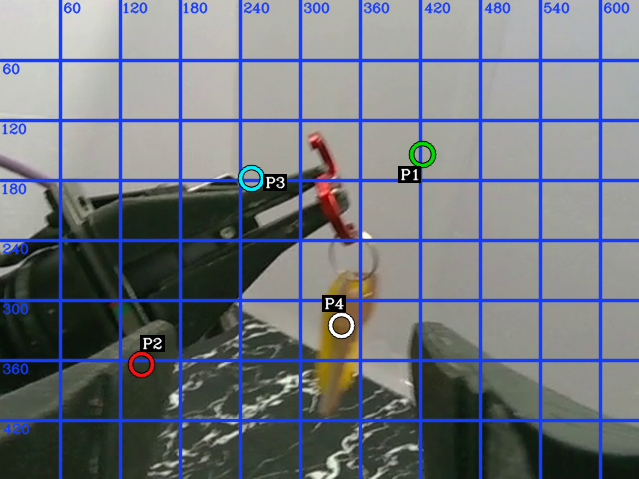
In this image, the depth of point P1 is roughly 721 mm.
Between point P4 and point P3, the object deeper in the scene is point P3.
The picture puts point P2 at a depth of 116 mm.
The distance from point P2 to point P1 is 642 mm.
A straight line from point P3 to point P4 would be 757 mm long.
